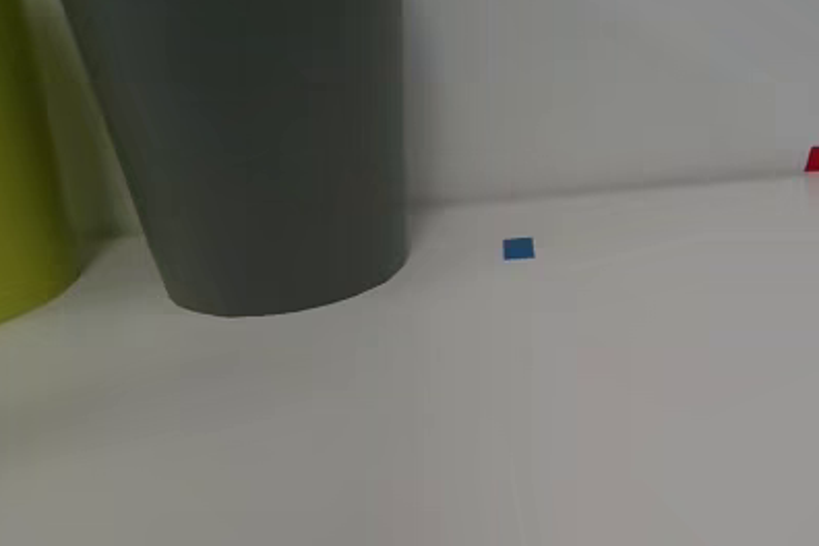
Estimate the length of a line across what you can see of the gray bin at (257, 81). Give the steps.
Real size ≈ 16.5 cm
Edges: (96, 93), (403, 65)
Size in the image = √((403 − 96)² + (93 − 65)²) = 308 px
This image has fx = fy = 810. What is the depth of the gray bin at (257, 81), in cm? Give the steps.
Distance from the camera = focal length × real size ÷ size in the image = 810 × 16.5 ÷ 308 = 43.4 cm
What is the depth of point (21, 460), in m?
0.35
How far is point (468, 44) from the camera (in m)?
0.56
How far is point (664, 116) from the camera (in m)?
0.58
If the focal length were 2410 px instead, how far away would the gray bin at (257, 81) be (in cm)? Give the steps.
Distance from the camera = focal length × real size ÷ size in the image = 2410 × 16.5 ÷ 308 = 129.1 cm
